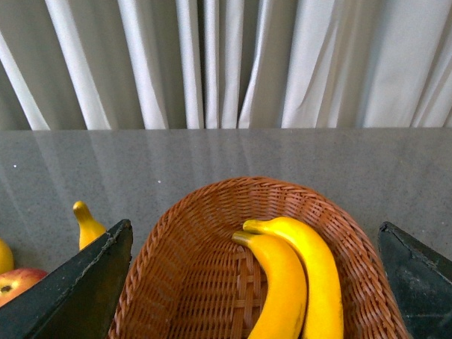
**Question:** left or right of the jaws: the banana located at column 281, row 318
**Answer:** Right.

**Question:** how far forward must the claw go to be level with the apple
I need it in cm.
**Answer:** 10.7 centimeters.

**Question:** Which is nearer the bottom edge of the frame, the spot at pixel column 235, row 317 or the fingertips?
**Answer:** The spot at pixel column 235, row 317.

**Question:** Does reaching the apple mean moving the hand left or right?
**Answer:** Left.

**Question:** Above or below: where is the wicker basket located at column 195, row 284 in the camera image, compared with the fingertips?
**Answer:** Below.

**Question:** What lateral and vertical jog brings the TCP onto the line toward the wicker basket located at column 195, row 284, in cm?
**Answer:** Left: 4.8 centimeters; down: 21.5 centimeters.

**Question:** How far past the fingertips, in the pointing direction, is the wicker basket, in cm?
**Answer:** 14.4 centimeters.

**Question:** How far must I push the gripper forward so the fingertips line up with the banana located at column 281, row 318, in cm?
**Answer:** 7.8 centimeters.

